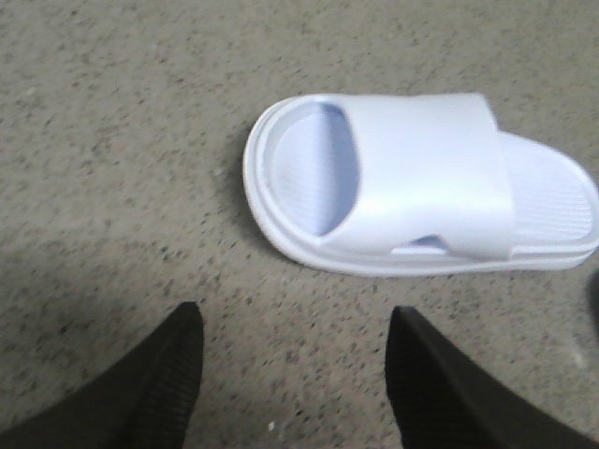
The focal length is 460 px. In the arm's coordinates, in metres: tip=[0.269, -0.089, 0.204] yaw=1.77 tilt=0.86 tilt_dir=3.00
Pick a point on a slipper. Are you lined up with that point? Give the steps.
Slipper: at (365, 184)
Spot straight below the gripper: (209, 368)
Gap right in the picture ≈ 0.052 m
Gap up in the picture ≈ 0.078 m
Picture right, in the arm's axes = (cos(yaw), sin(yaw)) = (cos(1.77), sin(1.77)) = (-0.198, 0.980)
Picture up, in the arm's axes = (-sin(yaw), cos(yaw)) = (-0.980, -0.198)
Move = gap right × picture right + gap up × picture up = 0.052 × (-0.198, 0.980) + 0.078 × (-0.980, -0.198) = (-0.087, 0.036) m
New position = tip + move = (0.269, -0.089) + (-0.087, 0.036) = (0.182, -0.053) m
Distance to move = √((-0.087)² + 0.036²) = 0.094 m
Lined up (within 0.02 m)? 0.094 ≥ 0.02, so no
